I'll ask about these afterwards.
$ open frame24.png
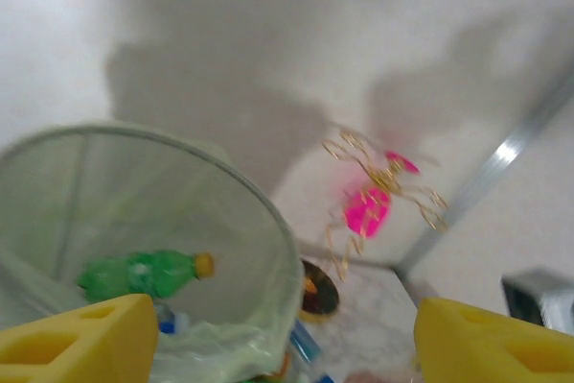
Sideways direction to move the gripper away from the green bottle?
Right.
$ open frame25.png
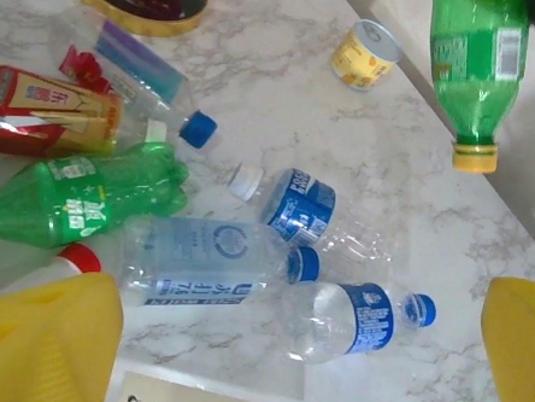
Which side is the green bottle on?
Left.
